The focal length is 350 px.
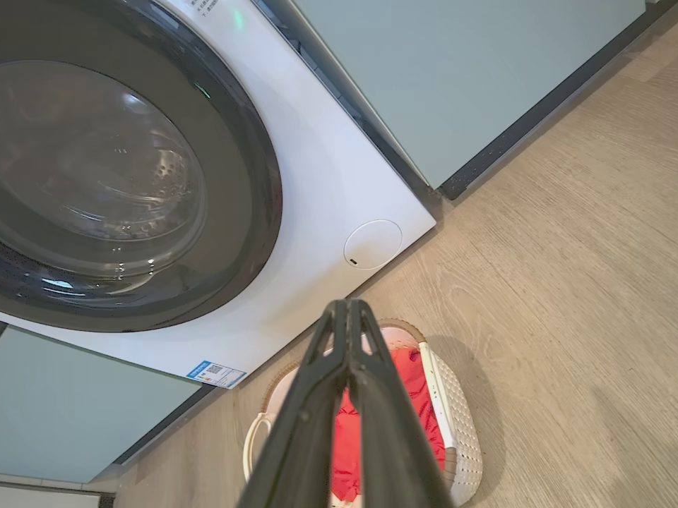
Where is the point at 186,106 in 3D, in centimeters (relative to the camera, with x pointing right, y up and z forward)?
(-16.7, 16.1, 37.8)

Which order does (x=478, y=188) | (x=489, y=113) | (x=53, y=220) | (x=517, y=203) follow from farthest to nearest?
(x=478, y=188)
(x=517, y=203)
(x=489, y=113)
(x=53, y=220)

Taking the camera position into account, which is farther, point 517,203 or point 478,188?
point 478,188

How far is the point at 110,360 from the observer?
66.4 centimetres

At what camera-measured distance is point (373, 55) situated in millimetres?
444

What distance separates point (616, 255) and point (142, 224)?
663 mm

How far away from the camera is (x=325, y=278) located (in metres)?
0.652

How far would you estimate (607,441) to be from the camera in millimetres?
366

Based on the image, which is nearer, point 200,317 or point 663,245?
point 663,245

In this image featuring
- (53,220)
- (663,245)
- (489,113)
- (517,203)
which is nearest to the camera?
(663,245)

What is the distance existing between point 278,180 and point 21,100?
0.941 ft

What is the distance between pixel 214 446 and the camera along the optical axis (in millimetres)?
801

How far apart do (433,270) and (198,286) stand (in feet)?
1.332

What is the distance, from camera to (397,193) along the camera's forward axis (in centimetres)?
57.7

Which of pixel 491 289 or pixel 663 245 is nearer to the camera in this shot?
pixel 663 245

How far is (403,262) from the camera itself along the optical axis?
0.688 metres

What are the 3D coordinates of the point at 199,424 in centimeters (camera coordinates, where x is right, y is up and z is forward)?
(-35.6, -43.4, 88.3)

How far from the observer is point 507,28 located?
469mm

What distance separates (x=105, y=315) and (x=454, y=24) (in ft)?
2.193

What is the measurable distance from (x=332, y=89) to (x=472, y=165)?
11.47 inches

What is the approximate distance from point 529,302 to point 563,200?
17.8 cm

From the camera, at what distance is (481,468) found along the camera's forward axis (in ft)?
1.318

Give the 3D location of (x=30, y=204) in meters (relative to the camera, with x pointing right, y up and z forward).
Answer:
(-0.407, 0.066, 0.450)
